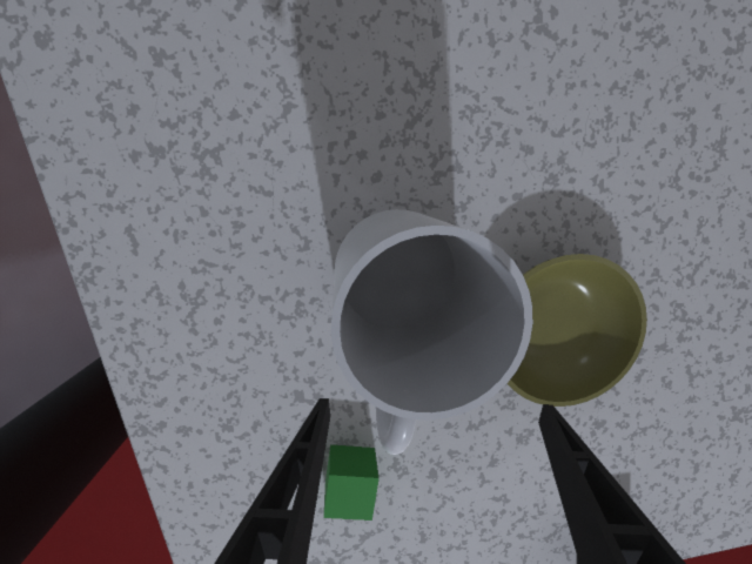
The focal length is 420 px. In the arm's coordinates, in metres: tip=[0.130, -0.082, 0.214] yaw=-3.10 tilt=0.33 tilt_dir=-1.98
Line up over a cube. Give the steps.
Cube: pixel (350, 483)
Spot straight below the gripper: (389, 304)
Error right in the image ≈ -0.025 m
Error up in the image ≈ -0.098 m
Image right, in the arm's axes = (cos(yaw), sin(yaw)) = (cos(-3.10), sin(-3.10)) = (-0.999, -0.042)
Image up, in the arm's axes = (-sin(yaw), cos(yaw)) = (0.042, -0.999)
Move = error right × image right + error up × image up = -0.025 × (-0.999, -0.042) + (-0.098) × (0.042, -0.999) = (0.021, 0.099) m
New position = tip + move = (0.130, -0.082) + (0.021, 0.099) = (0.151, 0.017) m
Length of the move = √(0.021² + 0.099²) = 0.101 m
Lined up to begin with (within 0.02 m)? 0.101 ≥ 0.02, so no
